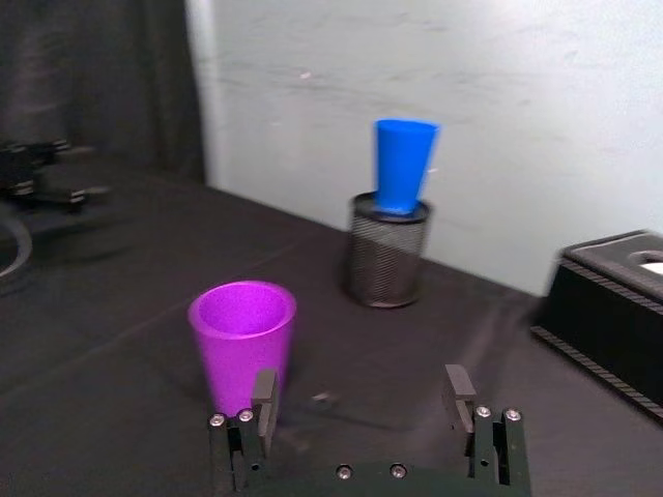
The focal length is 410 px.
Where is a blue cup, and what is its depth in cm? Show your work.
Pixel: (403, 166)
Edge pixels: (376, 166), (429, 166)
Apparent size = 429 - 376 = 53 px
Real size ≈ 5.0 cm
Distance = focal length * real size / apparent size = 410 * 5.0 / 53 = 38.7 cm
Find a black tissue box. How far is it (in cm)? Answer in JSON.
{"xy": [611, 310], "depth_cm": 31.8}
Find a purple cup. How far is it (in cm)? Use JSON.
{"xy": [242, 342], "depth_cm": 23.6}
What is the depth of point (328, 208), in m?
0.948
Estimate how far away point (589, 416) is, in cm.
30.3
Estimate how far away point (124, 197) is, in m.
0.660
